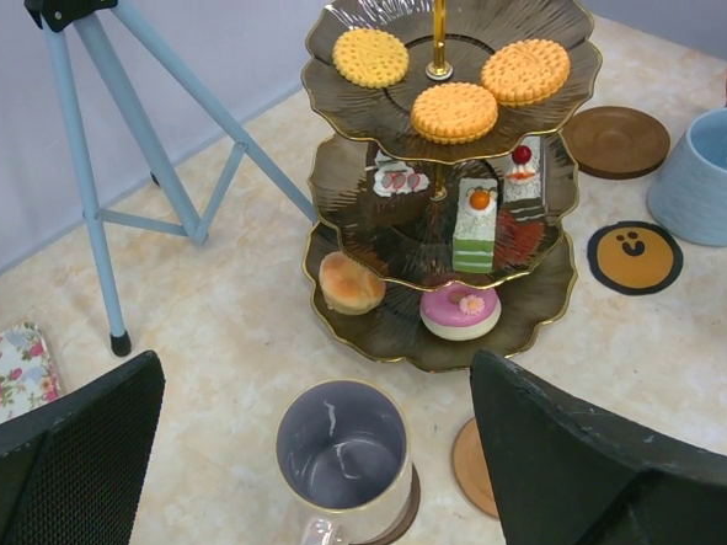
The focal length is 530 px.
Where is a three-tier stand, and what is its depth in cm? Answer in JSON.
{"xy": [385, 222], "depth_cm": 41.3}
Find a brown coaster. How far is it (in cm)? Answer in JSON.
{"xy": [616, 138], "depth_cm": 58.8}
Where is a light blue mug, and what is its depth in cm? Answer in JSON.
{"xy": [726, 177], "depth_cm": 44.2}
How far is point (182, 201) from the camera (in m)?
0.533
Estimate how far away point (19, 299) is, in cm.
60.7
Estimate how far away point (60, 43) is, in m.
0.366
